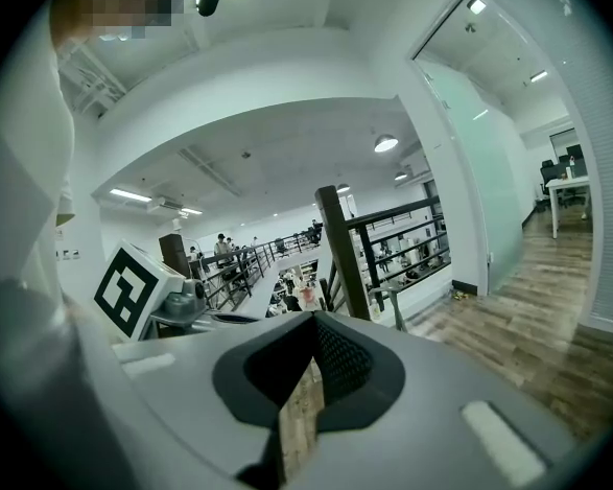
**Question:** How much distance separates the camera from the handle located at (395,311)?
**Answer:** Approx. 0.55 m.

**Question:** Can you tell how far the surface at (378,132) is from the camera?
**Answer:** Approx. 3.49 m.

**Question:** Calculate the distance from the surface at (378,132) to the handle located at (395,311).
**Answer:** Approx. 4.76 m.

**Question:** How far is the surface at (265,113) from where the picture was taken?
**Answer:** Approx. 1.17 m.

**Question:** What's the length of the vector from the surface at (222,218) to the surface at (302,239)?
**Answer:** Approx. 3.04 m.

**Question:** Checking: how far is the surface at (387,201) from my camera right now?
**Answer:** Approx. 5.67 m.

**Question:** Give the depth of the surface at (222,218) relative to the camera.
**Answer:** Approx. 5.38 m.

**Question:** Can you tell how much farther the camera is from the surface at (210,163) than from the surface at (444,303)?
**Answer:** Approx. 2.29 m.

